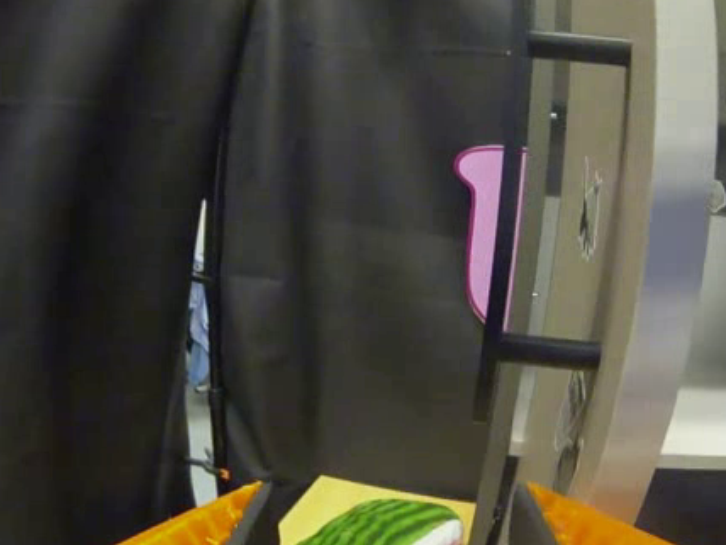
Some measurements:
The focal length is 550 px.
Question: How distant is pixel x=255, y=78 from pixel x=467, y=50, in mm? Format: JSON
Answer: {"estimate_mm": 298}

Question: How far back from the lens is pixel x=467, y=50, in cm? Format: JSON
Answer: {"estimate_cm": 66.4}

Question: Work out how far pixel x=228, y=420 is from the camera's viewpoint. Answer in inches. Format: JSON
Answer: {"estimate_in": 33.5}

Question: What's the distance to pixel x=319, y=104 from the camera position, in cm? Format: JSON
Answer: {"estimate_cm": 74.4}

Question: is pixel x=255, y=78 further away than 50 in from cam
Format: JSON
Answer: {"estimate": false}

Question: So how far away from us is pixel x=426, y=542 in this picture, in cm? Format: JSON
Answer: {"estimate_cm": 55.2}

